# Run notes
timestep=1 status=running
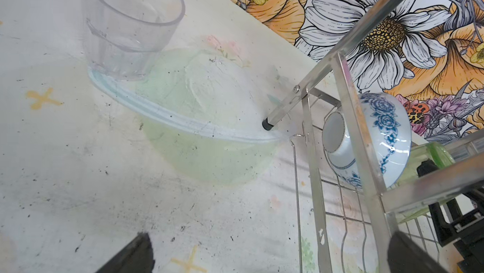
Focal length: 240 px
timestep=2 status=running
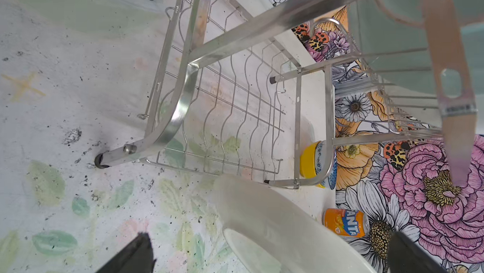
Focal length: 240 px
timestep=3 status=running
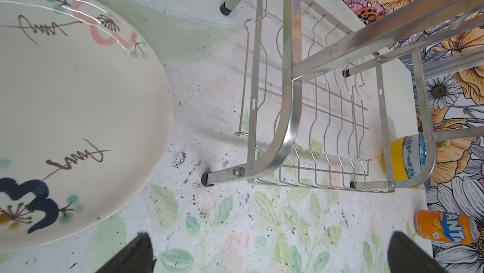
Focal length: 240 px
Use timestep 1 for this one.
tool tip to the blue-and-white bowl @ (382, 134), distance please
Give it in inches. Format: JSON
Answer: {"value_in": 7.7}
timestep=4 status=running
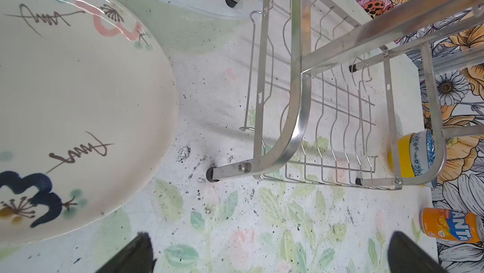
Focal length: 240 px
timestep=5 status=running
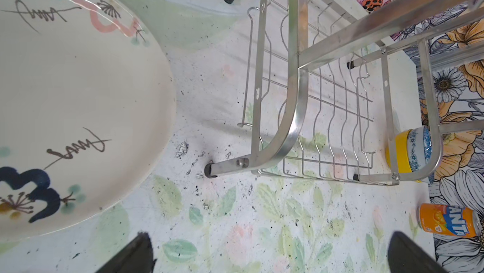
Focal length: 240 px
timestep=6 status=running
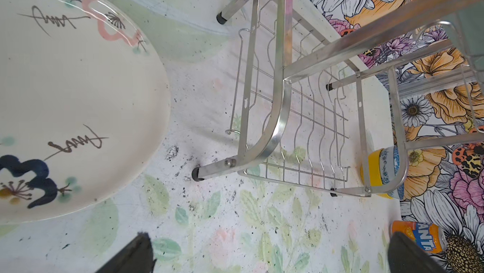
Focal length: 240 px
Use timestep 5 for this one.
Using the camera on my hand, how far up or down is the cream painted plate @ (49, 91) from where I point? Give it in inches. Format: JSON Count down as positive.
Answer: {"down_in": -0.5}
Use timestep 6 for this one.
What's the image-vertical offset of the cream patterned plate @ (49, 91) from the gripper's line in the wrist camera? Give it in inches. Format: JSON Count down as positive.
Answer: {"down_in": -0.3}
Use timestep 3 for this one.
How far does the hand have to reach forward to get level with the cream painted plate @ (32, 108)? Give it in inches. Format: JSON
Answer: {"value_in": 4.6}
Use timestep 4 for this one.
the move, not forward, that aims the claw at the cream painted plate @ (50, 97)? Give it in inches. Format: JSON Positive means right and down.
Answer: {"right_in": -7.1, "down_in": -0.3}
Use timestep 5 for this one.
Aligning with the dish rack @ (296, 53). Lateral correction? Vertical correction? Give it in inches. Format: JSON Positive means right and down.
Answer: {"right_in": 0.8, "down_in": -1.7}
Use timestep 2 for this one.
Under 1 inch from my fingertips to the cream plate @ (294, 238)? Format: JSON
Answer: {"value": false}
